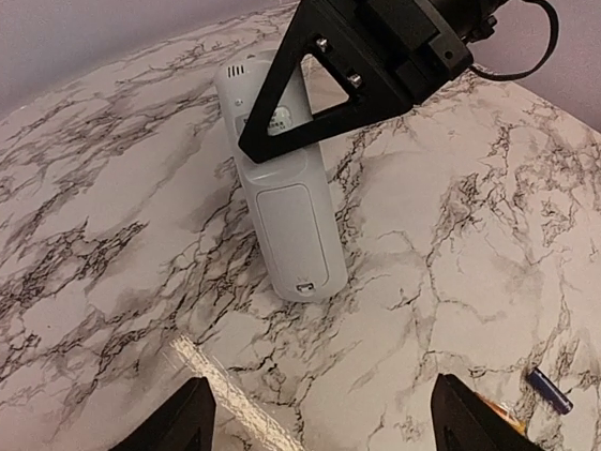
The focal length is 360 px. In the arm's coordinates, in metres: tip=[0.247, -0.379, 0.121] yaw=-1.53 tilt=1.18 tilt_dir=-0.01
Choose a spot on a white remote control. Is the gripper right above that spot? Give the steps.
White remote control: pixel (286, 186)
Going straight down, the gripper lands at: (301, 442)
Offset right in the picture ≈ -0.016 m
Offset up in the picture ≈ 0.110 m
Picture right, in the arm's axes = (cos(yaw), sin(yaw)) = (cos(-1.53), sin(-1.53)) = (0.041, -0.999)
Picture up, in the arm's axes = (-sin(yaw), cos(yaw)) = (0.999, 0.041)
Move = offset right × picture right + offset up × picture up = -0.016 × (0.041, -0.999) + 0.110 × (0.999, 0.041) = (0.109, 0.020) m
Goal = tip + move = (0.247, -0.379) + (0.109, 0.020) = (0.356, -0.359) m
Distance to move = √(0.109² + 0.020²) = 0.111 m
Lined up (within 0.02 m)? 0.111 ≥ 0.02, so no
